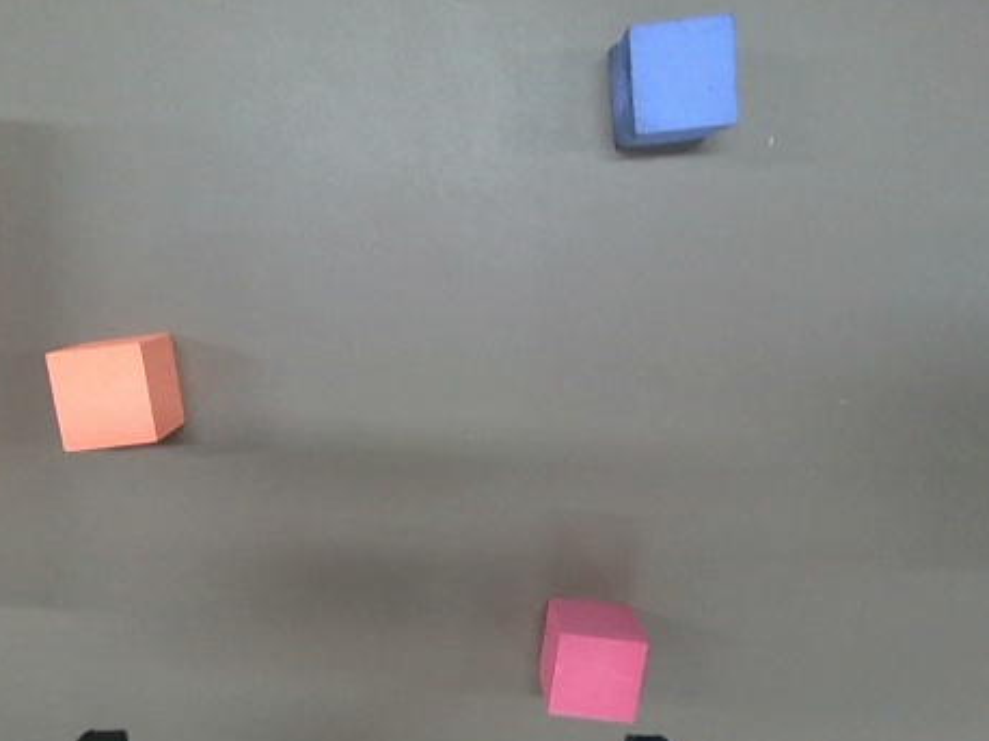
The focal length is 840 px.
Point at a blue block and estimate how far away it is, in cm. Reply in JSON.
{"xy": [672, 70], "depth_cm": 47.0}
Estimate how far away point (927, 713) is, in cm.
61.7
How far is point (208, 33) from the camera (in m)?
0.521
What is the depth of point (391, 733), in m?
0.627
